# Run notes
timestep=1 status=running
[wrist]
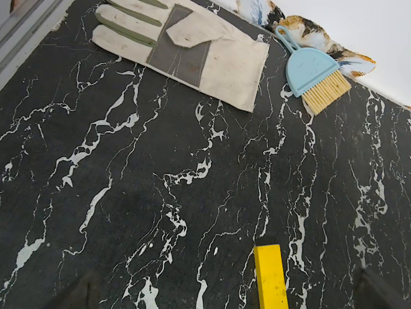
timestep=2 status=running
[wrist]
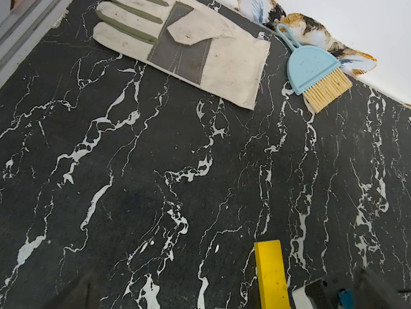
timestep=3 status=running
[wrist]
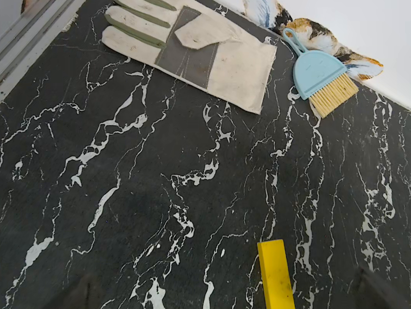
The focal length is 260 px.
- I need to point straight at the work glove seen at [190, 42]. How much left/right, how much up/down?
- 2.2in to the left, then 1.2in up.
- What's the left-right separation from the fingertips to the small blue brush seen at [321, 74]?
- 6.3in to the right.
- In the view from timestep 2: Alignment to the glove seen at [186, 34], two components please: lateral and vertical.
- 2.4in to the left, then 1.6in up.
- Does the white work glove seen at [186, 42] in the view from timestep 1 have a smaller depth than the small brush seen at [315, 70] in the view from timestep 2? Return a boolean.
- True
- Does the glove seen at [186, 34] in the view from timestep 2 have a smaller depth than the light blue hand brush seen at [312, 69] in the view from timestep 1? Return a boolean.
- True
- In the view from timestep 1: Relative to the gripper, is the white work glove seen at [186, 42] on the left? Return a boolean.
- True
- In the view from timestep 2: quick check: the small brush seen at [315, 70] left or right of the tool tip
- Right.
